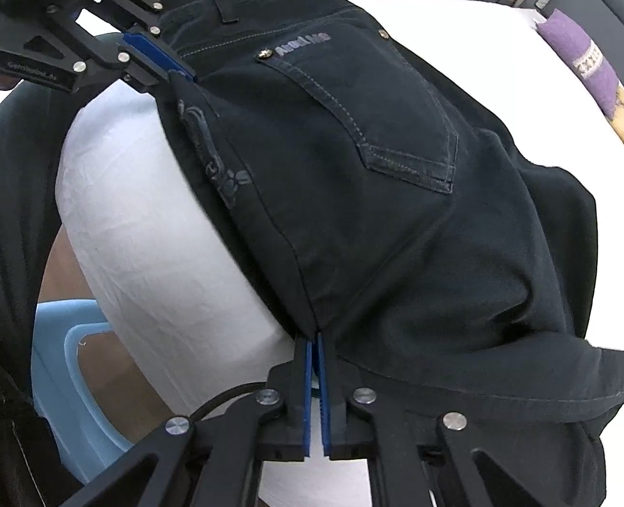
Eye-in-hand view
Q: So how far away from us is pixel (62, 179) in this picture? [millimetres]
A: Approximately 133 mm
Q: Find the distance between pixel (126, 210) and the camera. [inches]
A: Approximately 5.2 in
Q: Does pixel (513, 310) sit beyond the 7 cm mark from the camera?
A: Yes
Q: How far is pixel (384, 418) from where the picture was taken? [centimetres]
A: Approximately 7.0 cm
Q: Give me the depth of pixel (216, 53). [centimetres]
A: Approximately 19.0 cm
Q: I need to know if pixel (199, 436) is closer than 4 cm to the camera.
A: No
